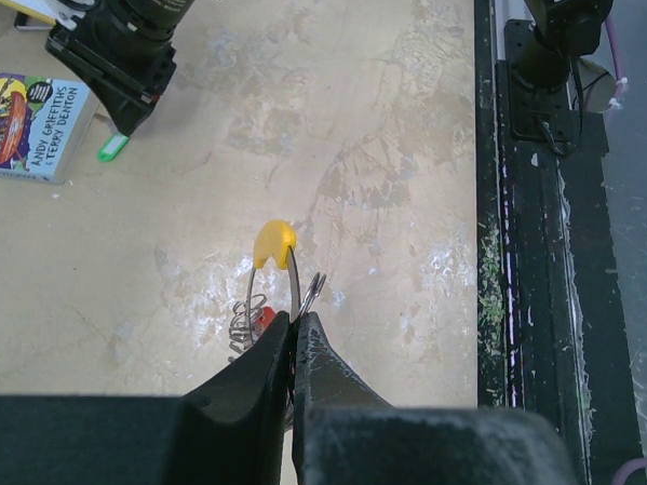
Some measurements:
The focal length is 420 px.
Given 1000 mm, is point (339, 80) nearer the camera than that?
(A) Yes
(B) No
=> A
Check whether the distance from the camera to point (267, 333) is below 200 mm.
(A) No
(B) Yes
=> B
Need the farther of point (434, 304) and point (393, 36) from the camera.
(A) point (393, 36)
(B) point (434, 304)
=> A
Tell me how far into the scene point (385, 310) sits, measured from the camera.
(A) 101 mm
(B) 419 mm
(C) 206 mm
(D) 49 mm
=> B
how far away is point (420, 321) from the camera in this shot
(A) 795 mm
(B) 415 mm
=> B
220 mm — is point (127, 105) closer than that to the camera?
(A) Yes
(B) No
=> B
